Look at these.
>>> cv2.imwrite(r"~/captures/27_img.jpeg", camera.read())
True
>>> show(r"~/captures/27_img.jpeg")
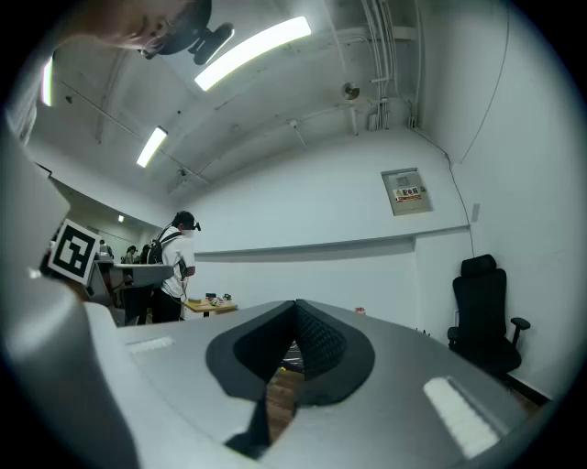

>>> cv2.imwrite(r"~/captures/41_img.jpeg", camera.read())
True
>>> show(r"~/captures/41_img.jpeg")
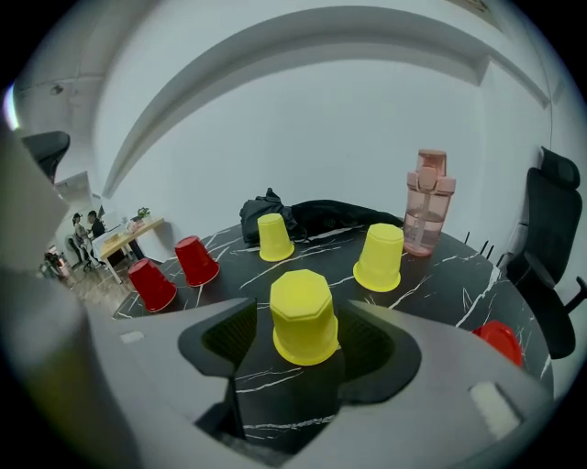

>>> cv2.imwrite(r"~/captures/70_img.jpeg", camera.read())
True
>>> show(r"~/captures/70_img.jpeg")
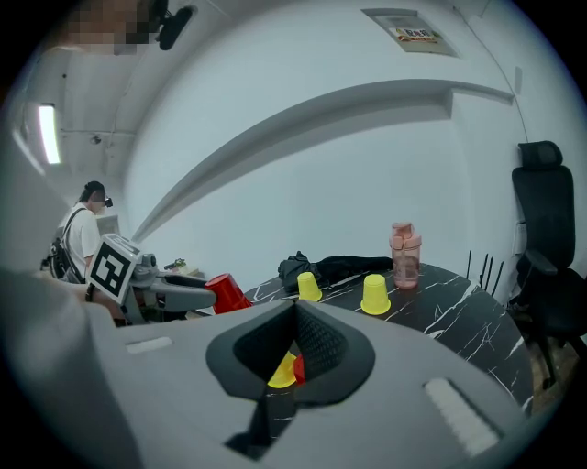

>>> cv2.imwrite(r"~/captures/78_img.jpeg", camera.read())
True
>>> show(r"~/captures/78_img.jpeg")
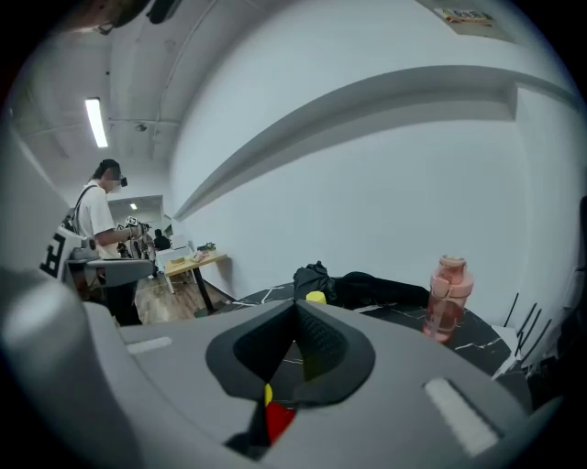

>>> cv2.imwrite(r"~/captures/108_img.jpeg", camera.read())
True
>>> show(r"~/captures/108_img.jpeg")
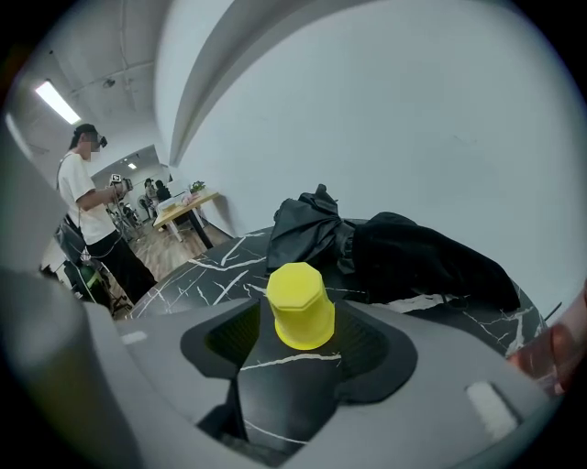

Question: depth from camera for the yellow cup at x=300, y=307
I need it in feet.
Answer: 0.4 feet

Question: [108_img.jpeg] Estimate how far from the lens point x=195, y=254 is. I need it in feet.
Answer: 5.5 feet

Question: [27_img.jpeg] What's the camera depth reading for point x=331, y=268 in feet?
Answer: 4.6 feet

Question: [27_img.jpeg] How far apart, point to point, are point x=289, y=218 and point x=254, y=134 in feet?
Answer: 4.8 feet

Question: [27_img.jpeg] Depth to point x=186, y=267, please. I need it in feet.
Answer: 3.4 feet

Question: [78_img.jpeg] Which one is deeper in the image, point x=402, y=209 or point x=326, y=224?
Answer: point x=326, y=224

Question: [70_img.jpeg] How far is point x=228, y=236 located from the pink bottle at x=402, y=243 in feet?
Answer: 3.4 feet

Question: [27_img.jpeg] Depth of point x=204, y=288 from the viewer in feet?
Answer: 6.9 feet

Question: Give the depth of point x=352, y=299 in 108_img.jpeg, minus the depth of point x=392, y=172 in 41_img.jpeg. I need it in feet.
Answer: -1.0 feet

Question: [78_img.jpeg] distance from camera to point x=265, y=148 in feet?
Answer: 2.7 feet

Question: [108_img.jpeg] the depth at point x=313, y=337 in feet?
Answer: 0.4 feet

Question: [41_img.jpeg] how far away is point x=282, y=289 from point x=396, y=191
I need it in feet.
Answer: 2.0 feet

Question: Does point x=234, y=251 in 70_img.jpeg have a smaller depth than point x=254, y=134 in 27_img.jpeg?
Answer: yes

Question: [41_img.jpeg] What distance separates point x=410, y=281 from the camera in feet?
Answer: 0.5 feet

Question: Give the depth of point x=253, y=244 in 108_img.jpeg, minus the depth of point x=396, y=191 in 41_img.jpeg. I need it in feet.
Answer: -0.6 feet

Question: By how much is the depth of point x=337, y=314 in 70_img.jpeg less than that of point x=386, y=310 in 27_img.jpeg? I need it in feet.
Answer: 3.2 feet

